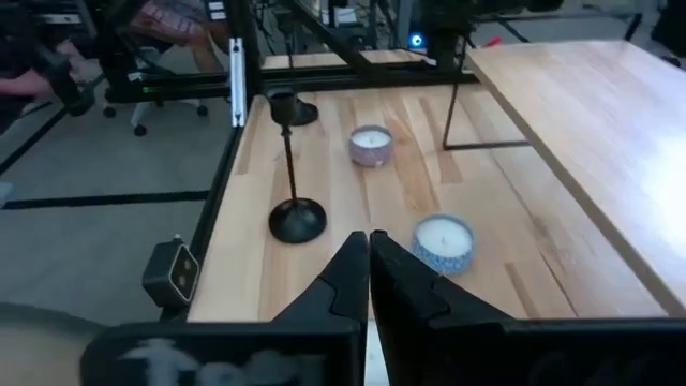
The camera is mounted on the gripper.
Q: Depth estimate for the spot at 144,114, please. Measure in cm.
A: approx. 233.9 cm
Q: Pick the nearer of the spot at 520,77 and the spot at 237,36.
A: the spot at 520,77
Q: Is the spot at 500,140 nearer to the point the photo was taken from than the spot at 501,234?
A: no
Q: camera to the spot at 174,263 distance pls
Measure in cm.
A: approx. 31.7 cm
